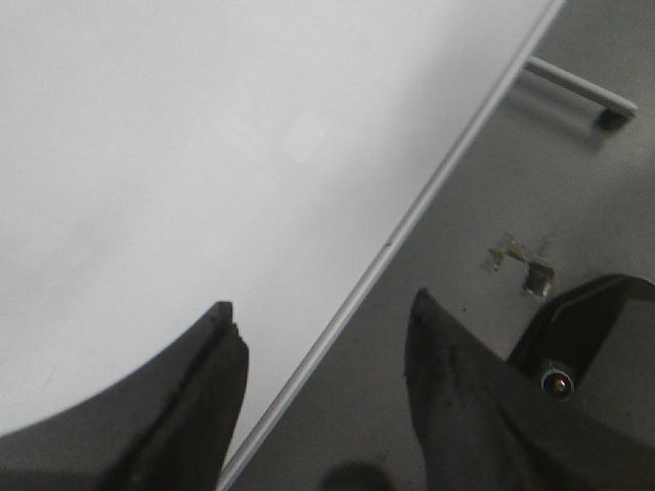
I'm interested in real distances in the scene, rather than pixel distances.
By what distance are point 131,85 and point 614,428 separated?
0.717 m

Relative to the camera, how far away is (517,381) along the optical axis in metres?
0.085

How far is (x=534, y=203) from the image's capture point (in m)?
1.134

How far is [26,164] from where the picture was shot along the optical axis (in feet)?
0.861

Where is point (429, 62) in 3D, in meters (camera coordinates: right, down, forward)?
(0.083, -0.131, 0.413)

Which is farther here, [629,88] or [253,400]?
[629,88]

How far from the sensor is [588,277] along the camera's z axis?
1064 millimetres

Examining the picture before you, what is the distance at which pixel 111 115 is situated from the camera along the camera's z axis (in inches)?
11.05

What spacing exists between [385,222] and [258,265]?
0.415 feet

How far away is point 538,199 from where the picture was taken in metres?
1.135

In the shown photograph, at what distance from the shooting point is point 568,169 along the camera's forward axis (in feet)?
3.759

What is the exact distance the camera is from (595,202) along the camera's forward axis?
1113 millimetres

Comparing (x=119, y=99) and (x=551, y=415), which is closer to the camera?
(x=551, y=415)

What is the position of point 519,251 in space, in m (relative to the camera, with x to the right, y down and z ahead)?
(0.419, 0.062, 1.106)

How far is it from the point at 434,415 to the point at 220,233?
0.264 m

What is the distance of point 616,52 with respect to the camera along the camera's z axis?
1.205 m

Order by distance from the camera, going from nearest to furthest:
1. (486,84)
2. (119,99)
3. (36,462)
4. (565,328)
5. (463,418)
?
1. (36,462)
2. (463,418)
3. (119,99)
4. (486,84)
5. (565,328)

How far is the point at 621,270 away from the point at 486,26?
0.823 m

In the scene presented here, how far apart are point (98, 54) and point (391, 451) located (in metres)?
0.969

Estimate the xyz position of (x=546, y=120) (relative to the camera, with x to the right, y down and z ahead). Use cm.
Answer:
(51.2, -24.1, 118.9)

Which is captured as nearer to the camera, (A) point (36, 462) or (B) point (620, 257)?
(A) point (36, 462)

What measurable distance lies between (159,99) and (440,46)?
0.782 feet

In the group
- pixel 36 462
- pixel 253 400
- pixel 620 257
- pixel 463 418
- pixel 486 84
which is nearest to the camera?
pixel 36 462
